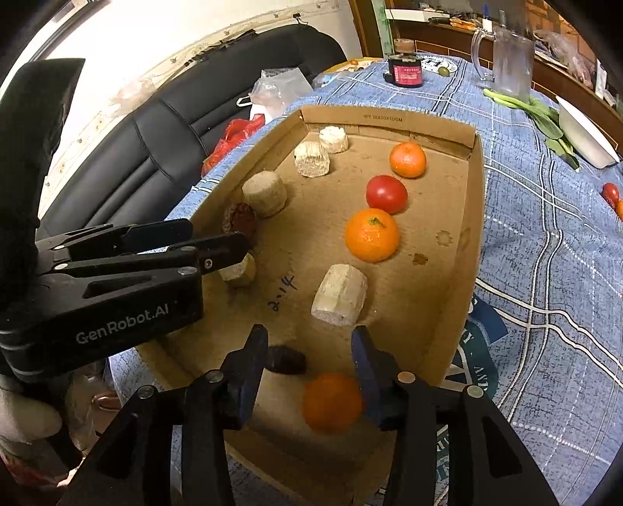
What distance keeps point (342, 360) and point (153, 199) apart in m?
1.003

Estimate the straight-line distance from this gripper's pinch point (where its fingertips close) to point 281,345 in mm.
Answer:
31

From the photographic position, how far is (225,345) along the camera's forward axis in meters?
0.161

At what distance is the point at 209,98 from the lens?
74.2cm

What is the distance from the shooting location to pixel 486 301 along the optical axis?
12.8cm

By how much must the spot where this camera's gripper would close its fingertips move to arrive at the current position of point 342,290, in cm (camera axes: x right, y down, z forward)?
(1.8, -2.4, 0.1)

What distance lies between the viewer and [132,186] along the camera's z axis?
747 millimetres

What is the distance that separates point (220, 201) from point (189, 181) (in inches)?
32.03

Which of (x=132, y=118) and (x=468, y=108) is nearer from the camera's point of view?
(x=468, y=108)

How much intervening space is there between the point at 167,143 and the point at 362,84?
0.817 metres

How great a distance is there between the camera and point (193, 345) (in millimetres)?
168

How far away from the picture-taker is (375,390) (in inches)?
2.89

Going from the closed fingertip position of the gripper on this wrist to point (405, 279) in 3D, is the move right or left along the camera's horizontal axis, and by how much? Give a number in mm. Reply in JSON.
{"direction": "right", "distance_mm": 64}

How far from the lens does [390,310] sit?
144 mm

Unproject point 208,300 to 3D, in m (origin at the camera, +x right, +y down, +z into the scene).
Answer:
(-0.082, 0.026, 0.184)

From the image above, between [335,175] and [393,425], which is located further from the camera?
[335,175]

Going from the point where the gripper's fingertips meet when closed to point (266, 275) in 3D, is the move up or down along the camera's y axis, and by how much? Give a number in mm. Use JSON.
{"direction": "up", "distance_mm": 31}

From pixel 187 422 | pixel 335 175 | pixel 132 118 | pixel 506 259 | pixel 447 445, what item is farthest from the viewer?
pixel 132 118

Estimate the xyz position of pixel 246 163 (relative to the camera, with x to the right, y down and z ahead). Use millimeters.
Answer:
(-61, -104, 216)

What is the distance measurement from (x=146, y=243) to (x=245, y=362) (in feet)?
0.366

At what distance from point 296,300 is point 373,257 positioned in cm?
5.9

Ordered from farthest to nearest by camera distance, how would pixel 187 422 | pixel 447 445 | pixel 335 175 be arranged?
pixel 335 175, pixel 447 445, pixel 187 422

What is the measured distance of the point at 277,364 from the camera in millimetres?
138

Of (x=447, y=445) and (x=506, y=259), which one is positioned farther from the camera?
(x=506, y=259)

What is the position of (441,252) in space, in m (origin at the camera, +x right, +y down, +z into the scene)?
(0.096, -0.011, 0.153)

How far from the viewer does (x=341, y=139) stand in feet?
0.707

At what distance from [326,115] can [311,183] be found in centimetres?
9.9
